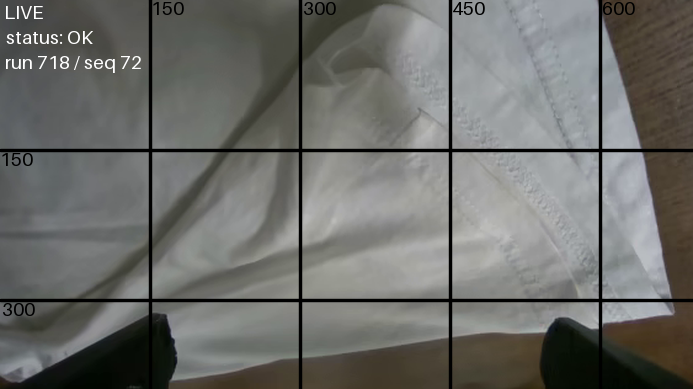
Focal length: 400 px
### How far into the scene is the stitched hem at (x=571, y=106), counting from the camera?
12.3 centimeters

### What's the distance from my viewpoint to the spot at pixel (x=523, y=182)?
14.5 centimeters

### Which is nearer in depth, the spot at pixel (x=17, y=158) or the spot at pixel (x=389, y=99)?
the spot at pixel (x=389, y=99)

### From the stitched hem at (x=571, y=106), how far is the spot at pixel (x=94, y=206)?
25.0 centimeters

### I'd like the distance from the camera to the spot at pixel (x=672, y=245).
14.4 centimeters

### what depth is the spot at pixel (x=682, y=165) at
12.4 centimeters

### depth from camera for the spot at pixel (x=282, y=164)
17.1 centimeters

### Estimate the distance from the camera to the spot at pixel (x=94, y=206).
23.8 centimeters

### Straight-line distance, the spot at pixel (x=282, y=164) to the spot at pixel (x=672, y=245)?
15.4 centimeters

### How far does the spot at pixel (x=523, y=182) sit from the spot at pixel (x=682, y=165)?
4.8 centimeters

